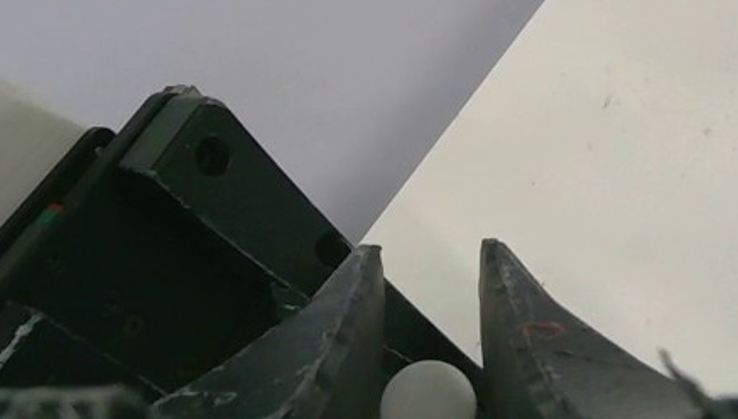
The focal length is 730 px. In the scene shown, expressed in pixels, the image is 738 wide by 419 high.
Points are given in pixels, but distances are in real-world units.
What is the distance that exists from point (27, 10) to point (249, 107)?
0.191m

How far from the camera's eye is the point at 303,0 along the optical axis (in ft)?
2.132

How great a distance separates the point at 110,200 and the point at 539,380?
0.095 metres

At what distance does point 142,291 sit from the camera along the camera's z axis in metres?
0.148

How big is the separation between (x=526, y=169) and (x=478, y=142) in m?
0.074

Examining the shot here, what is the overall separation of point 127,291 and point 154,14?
1.709 ft

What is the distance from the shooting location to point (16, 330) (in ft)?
0.399

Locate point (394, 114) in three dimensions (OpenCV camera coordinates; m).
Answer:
(0.027, -0.096, 0.723)

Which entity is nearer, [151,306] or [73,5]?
[151,306]

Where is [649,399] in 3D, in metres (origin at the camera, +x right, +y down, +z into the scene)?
(0.028, 0.019, 0.071)

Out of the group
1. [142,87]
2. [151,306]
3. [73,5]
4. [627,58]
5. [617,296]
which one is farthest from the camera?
[142,87]

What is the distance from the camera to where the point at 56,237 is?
5.36 inches

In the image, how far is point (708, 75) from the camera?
19.32 inches

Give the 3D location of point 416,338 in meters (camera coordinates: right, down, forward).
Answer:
(0.010, 0.027, 0.154)

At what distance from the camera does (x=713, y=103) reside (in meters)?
0.476

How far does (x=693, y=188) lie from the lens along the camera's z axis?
0.458m

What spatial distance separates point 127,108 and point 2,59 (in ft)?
0.326

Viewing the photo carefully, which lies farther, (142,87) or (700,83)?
(142,87)

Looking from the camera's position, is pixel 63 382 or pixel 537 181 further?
pixel 537 181

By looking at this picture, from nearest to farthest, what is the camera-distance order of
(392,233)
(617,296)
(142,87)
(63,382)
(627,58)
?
(63,382) < (617,296) < (627,58) < (142,87) < (392,233)

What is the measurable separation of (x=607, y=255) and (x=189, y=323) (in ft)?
1.266

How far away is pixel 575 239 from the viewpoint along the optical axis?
0.514 meters

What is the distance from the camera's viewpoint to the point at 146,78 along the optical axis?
2.091 feet
